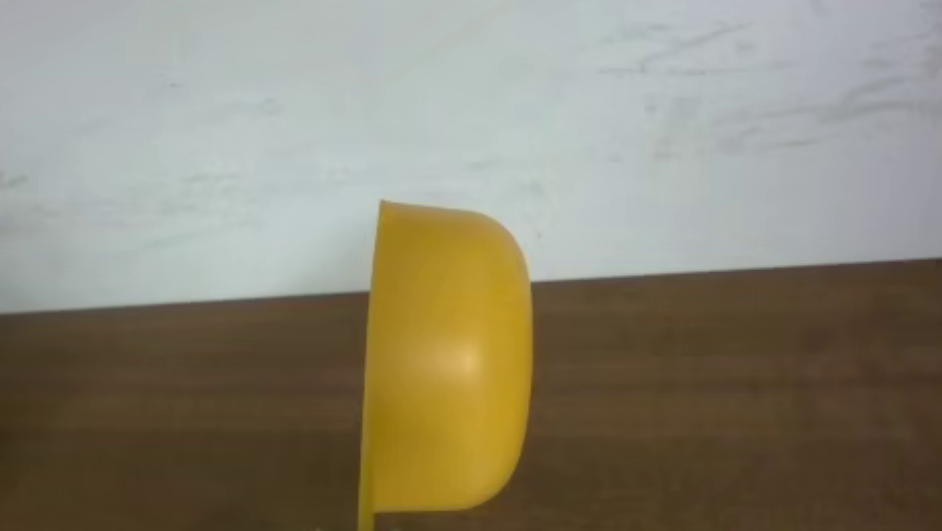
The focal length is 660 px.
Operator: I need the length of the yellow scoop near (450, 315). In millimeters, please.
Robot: 50
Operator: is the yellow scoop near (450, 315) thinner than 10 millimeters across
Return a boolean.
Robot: False
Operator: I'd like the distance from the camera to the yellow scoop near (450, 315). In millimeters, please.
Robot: 102
